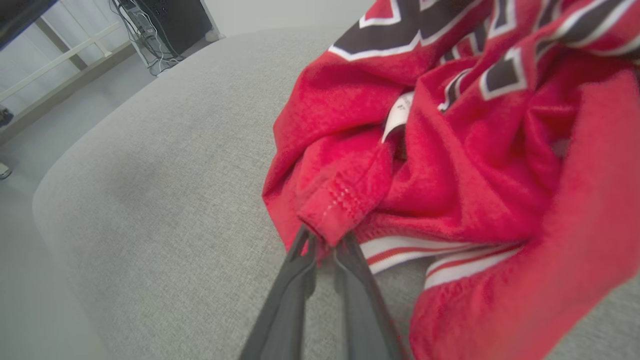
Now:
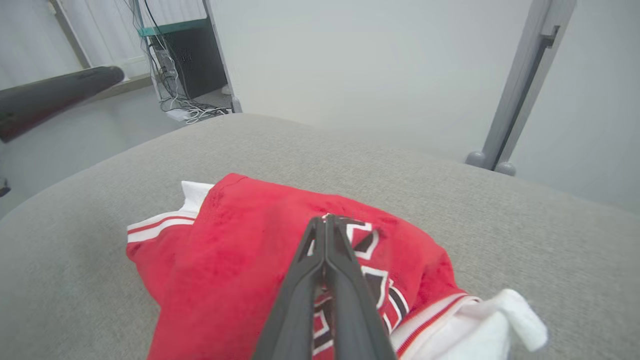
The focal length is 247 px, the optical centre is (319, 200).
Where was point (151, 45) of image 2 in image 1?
[120, 5]
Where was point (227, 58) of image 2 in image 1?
out of view
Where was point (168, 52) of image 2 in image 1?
[140, 8]
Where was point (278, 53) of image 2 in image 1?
out of view
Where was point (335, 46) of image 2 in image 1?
out of view
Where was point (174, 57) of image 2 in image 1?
[148, 12]
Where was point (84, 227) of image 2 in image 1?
[114, 160]
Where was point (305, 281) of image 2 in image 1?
on the gripper
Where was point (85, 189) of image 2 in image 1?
[104, 134]
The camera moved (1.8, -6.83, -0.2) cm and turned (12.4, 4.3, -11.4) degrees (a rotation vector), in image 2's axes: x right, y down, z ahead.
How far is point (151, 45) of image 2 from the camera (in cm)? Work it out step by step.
In image 1: (120, 5)
Lens distortion: too large to triangulate
Depth ≈ 170.2 cm
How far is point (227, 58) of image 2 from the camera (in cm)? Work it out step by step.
In image 1: out of view, so can't triangulate
Depth ≈ 98.1 cm
